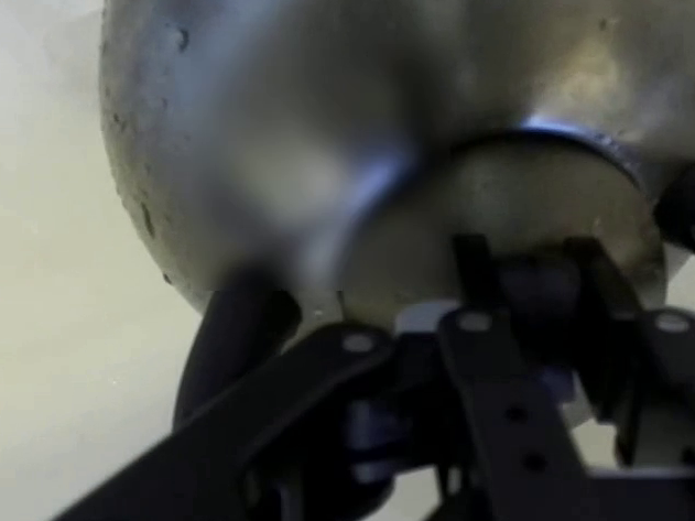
Please compute the straight-line distance between the lid at (512, 190) and the steel kettle at (424, 9).
(A) 3.7 centimetres (B) 1.0 centimetres (C) 1.9 centimetres (D) 7.1 centimetres
A

Would you say the lid at (512, 190) lies more than 20 centimetres from where the camera is?
(A) Yes (B) No
B

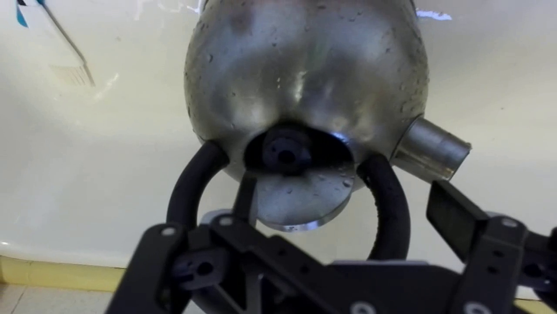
Please compute the straight-line distance between point (389, 23) and the black handle at (389, 213).
(A) 4.9 centimetres (B) 9.6 centimetres (C) 18.7 centimetres
B

Would you say the black handle at (389, 213) lies more than 9.9 centimetres from where the camera is?
(A) No (B) Yes
B

